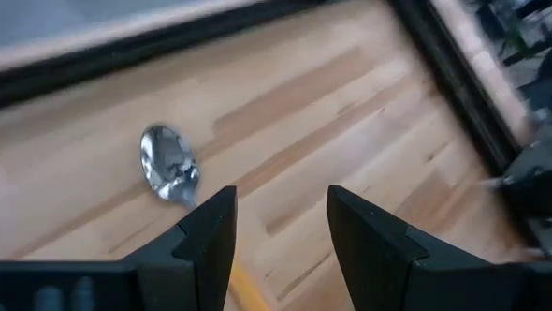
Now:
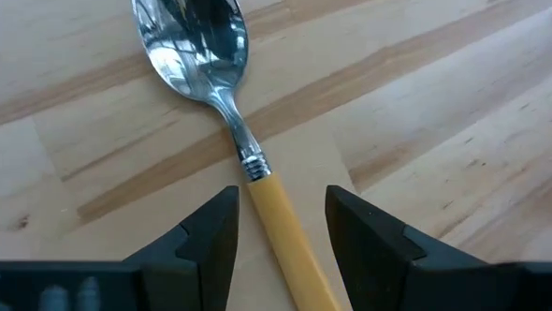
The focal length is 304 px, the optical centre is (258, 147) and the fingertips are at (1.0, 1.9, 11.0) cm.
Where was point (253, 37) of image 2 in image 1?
[201, 161]
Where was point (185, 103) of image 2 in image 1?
[168, 203]
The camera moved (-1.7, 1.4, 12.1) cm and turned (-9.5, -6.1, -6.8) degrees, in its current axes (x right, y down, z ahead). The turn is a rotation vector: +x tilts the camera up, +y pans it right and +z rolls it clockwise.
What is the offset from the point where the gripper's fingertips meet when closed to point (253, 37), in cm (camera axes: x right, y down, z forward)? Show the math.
Same point in image 1: (201, 161)
Lens distortion: small
With the camera's turn undone = (201, 161) rotated by (9.5, 6.1, 6.8) degrees = (235, 106)
Disparity in y = 106 − 37 = 69 px
Pixels from centre = 106 − 147 = -41 px
Depth = (focal length × move down − pixels from centre × move ahead) ÷ disparity = (304 × 1.4 − (-41) × 12.1) ÷ 69 = (425.6 − (-496.1)) ÷ 69 = 921.7 ÷ 69 = 13.4 cm
Right of the camera = (x − centre x) × depth ÷ focal length = (253 − 258) × 13.4 ÷ 304 = -0.2 cm
Down from the camera = (y − centre y) × depth ÷ focal length = (37 − 147) × 13.4 ÷ 304 = -4.8 cm
Offset = (right, down, depth) − fingertips = (-0.2, -4.8, 13.4) − (1.0, 1.9, 11.0) = (-1.2, -6.7, 2.4) cm
Would closing now pinch that exact spot? no
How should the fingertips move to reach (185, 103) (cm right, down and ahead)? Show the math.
Same point in image 1: (168, 203)
Lens distortion: small
With the camera's turn undone = (168, 203) rotated by (9.5, 6.1, 6.8) degrees = (200, 143)
Disparity in y = 143 − 103 = 40 px
Pixels from centre = 143 − 147 = -4 px
Depth = (focal length × move down − pixels from centre × move ahead) ÷ disparity = (304 × 1.4 − (-4) × 12.1) ÷ 40 = (425.6 − (-48.4)) ÷ 40 = 474 ÷ 40 = 11.8 cm
Right of the camera = (x − centre x) × depth ÷ focal length = (185 − 258) × 11.8 ÷ 304 = -2.8 cm
Down from the camera = (y − centre y) × depth ÷ focal length = (103 − 147) × 11.8 ÷ 304 = -1.7 cm
Offset = (right, down, depth) − fingertips = (-2.8, -1.7, 11.8) − (1.0, 1.9, 11.0) = (-3.8, -3.6, 0.8) cm
Would closing now pinch that exact spot? no
